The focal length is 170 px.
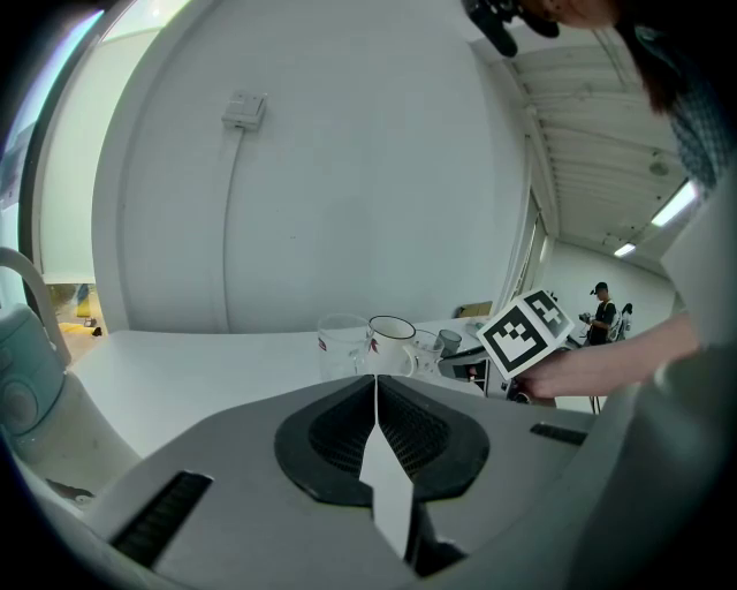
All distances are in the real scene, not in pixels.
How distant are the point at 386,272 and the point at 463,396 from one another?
1.749 feet

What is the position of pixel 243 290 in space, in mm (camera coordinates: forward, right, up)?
(380, -319, 4)

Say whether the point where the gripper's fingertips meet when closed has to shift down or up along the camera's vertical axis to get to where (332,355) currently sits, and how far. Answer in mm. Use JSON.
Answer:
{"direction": "down", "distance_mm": 29}

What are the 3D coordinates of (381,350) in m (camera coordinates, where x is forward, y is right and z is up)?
(0.254, 0.017, -0.088)

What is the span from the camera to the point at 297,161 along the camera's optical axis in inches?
13.54

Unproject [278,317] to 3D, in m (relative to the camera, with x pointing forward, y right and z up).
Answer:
(0.447, -0.257, -0.069)

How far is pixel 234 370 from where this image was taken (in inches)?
8.99

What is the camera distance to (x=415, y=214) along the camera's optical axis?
1.885 ft

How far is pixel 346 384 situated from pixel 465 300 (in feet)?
3.491

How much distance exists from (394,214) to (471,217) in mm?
503

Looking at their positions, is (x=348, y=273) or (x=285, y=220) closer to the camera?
(x=285, y=220)

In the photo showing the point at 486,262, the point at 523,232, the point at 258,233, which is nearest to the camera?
the point at 258,233

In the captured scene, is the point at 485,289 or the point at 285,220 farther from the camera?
the point at 485,289

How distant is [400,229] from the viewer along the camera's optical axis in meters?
0.562

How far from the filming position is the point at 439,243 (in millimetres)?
689

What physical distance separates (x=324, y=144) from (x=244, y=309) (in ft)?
1.553

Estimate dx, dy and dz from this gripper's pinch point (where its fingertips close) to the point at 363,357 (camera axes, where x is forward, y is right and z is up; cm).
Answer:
(12.5, -1.8, -3.8)

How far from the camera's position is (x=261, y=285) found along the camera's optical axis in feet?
1.312

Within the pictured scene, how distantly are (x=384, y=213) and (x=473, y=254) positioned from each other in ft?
2.114

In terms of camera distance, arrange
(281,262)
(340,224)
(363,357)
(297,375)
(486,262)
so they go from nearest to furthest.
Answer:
1. (363,357)
2. (297,375)
3. (281,262)
4. (340,224)
5. (486,262)

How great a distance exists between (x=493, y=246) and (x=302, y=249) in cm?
116.3

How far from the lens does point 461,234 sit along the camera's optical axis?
754mm

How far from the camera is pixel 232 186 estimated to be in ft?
0.953

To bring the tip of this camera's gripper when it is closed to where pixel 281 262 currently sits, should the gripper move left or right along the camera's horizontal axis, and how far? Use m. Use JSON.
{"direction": "left", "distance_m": 0.234}

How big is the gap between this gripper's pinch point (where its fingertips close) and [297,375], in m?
0.214

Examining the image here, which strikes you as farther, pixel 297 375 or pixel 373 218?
pixel 373 218

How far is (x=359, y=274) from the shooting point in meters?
0.538
